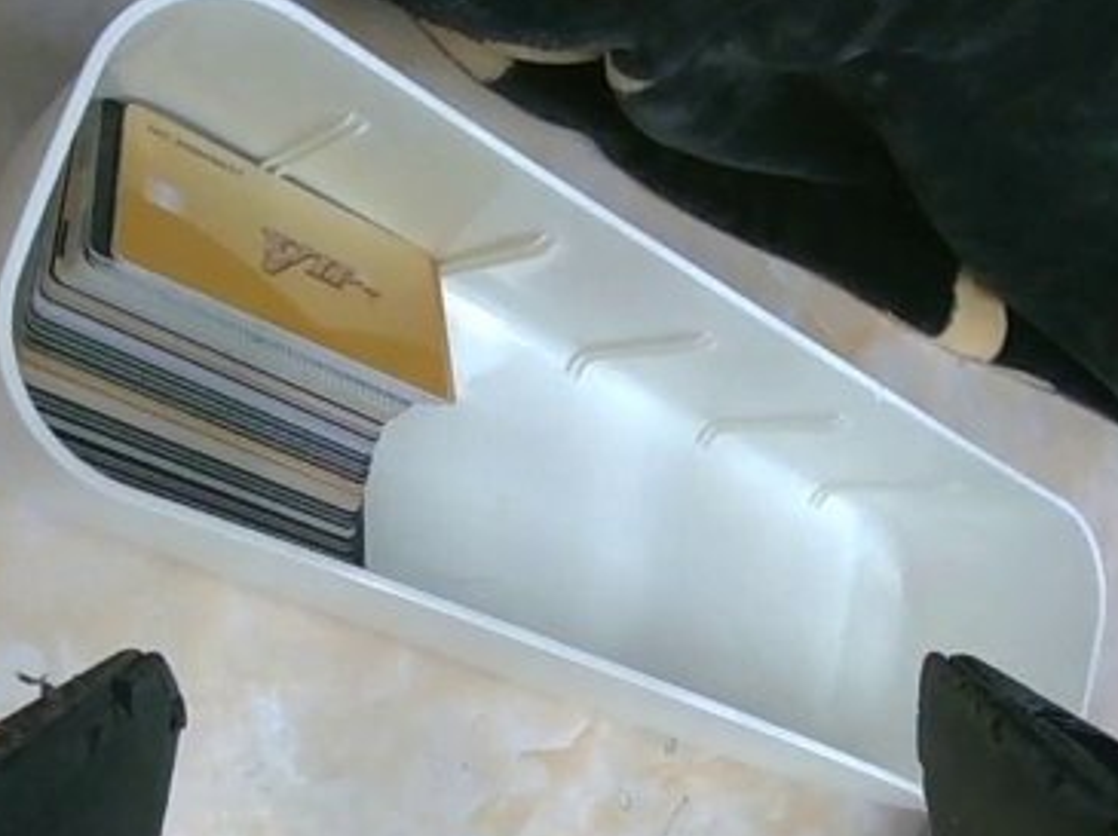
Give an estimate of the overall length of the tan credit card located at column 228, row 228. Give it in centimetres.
It comes to about 8.6 cm.
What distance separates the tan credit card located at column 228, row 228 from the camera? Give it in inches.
Estimated at 11.7 in.
